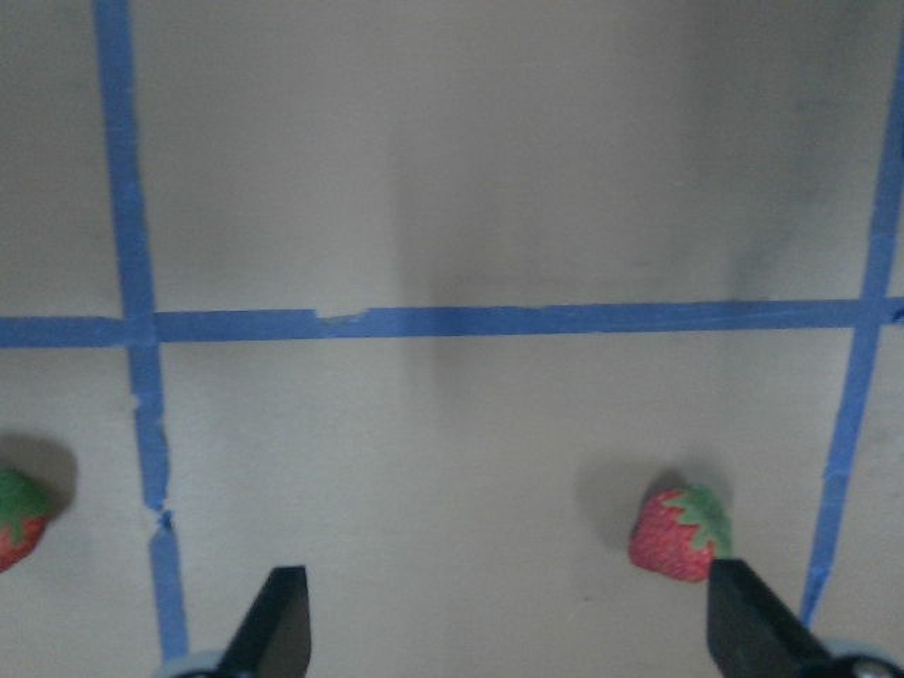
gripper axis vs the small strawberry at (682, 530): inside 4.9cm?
No
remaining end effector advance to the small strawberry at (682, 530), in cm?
5.2
